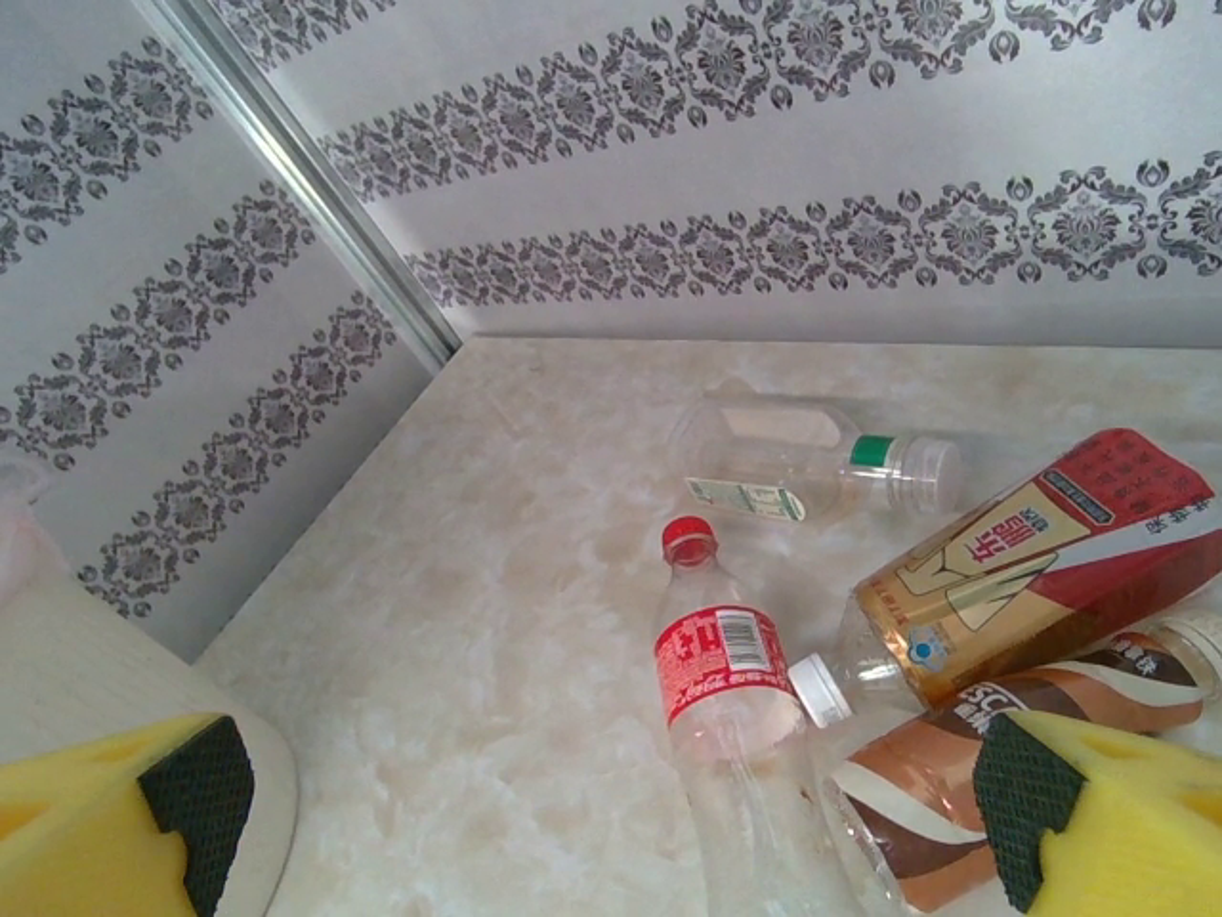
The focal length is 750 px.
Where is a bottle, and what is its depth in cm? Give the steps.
Location: (774, 457)
Opposite edges: (810, 518), (822, 404)
Apparent size = √((822 - 810)² + (518 - 404)²) = 115 px
True size ≈ 6.8 cm
Distance from the camera = focal length · true size / apparent size = 750 · 6.8 / 115 = 44.3 cm
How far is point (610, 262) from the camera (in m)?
0.623
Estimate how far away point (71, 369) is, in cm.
60.7
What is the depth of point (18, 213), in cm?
56.9
